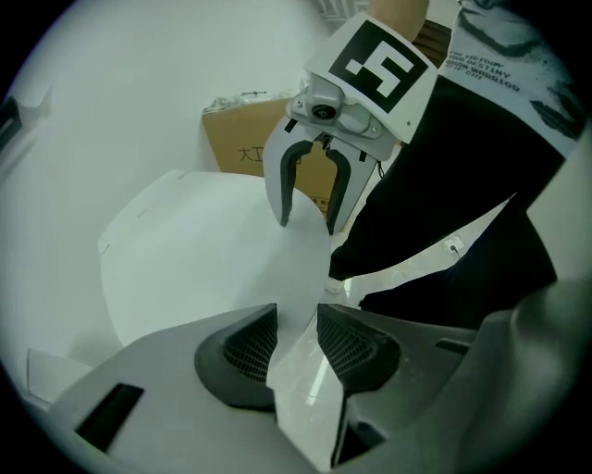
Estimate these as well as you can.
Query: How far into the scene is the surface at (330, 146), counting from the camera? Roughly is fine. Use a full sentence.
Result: The range from the camera to the surface at (330, 146) is 10 cm.
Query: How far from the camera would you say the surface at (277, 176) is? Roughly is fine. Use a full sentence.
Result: The distance between the lens and the surface at (277, 176) is 12 cm.
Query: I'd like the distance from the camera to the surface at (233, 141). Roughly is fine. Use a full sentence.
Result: The camera's distance to the surface at (233, 141) comes out to 58 cm.
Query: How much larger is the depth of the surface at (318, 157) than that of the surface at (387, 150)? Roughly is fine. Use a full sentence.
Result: The surface at (318, 157) is farther from the camera than the surface at (387, 150) by 41 cm.
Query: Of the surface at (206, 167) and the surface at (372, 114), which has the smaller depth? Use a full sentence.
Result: Comparing the surface at (206, 167) with the surface at (372, 114), the nearer to the camera is the surface at (372, 114).
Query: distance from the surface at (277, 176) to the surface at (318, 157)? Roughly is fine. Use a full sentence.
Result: Going straight from the surface at (277, 176) to the surface at (318, 157) covers 47 cm.
